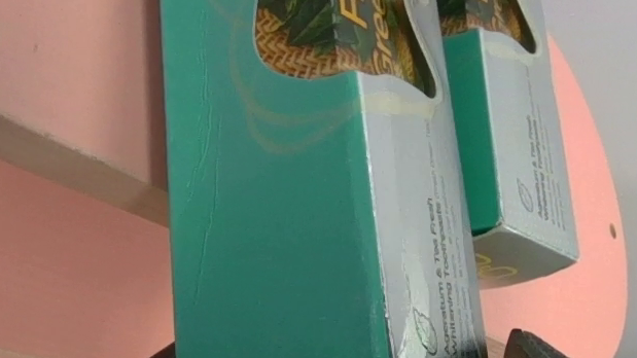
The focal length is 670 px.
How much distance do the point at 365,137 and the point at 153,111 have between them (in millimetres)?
48

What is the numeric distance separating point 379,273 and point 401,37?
0.060 m

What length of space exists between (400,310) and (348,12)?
0.056 m

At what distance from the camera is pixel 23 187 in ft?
0.964

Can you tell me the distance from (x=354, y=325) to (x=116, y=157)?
0.189 feet

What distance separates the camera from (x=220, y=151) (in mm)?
124

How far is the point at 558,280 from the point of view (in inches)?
10.71

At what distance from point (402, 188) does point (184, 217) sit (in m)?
0.040

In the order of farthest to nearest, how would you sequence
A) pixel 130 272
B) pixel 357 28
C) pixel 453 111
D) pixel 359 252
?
pixel 130 272, pixel 453 111, pixel 357 28, pixel 359 252

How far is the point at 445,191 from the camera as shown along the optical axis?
13.8 cm

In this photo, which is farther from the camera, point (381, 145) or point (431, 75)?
point (431, 75)

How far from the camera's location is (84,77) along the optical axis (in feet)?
0.428

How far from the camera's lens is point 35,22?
12.6 cm

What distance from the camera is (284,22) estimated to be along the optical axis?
0.127m

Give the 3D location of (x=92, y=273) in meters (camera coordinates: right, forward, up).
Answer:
(-0.101, 0.304, -0.043)

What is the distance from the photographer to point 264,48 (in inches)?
5.01

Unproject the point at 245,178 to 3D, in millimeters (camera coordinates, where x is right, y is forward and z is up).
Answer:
(-13, 120, 0)

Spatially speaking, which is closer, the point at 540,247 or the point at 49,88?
the point at 49,88

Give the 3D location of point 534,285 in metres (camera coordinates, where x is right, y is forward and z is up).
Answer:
(0.084, 0.253, -0.041)

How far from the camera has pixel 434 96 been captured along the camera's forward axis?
0.490ft

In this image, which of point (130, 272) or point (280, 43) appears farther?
point (130, 272)

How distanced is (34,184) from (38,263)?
0.035 m

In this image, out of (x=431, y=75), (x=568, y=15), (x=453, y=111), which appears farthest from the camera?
(x=568, y=15)
